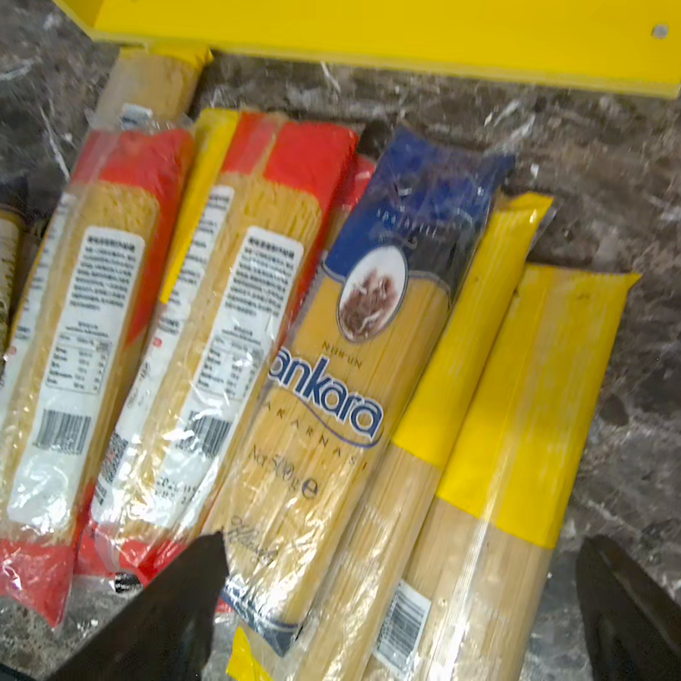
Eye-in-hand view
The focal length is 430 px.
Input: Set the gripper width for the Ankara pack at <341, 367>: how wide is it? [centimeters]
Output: Around 7.9 centimeters
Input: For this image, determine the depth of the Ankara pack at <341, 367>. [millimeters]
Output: Around 240 millimeters
